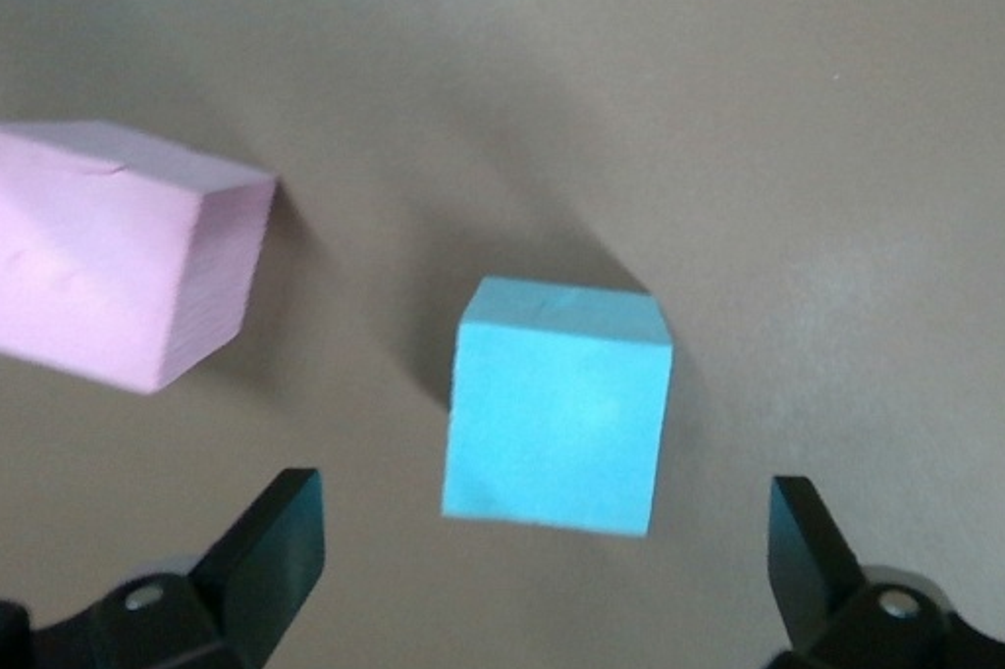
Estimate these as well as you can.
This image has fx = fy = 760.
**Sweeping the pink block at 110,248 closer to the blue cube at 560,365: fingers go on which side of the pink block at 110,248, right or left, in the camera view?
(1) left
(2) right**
(1) left

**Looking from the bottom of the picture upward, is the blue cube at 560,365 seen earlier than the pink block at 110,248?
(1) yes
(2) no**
(1) yes

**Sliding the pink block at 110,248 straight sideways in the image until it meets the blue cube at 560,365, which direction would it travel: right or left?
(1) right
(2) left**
(1) right

